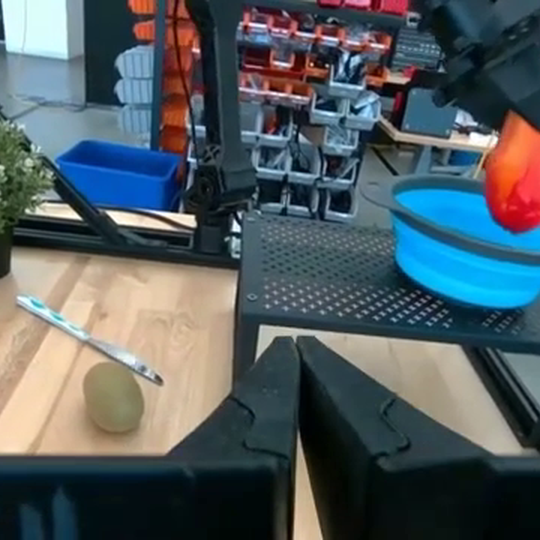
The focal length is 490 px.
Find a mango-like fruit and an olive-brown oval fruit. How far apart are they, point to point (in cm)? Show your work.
Mango-like fruit: at (528, 165), depth ≈ 41.1 cm
Olive-brown oval fruit: at (111, 387), depth ≈ 43.9 cm
Gap in the image plane ≈ 41.2 cm
Depth gap = 43.9 − 41.1 = 2.8 cm
Total distance = √(gap in the image plane² + depth gap²) = √(41.2² + 2.8²) = 41.3 cm
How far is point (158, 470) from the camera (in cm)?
3.5
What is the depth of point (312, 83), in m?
2.11
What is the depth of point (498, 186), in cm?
43.1
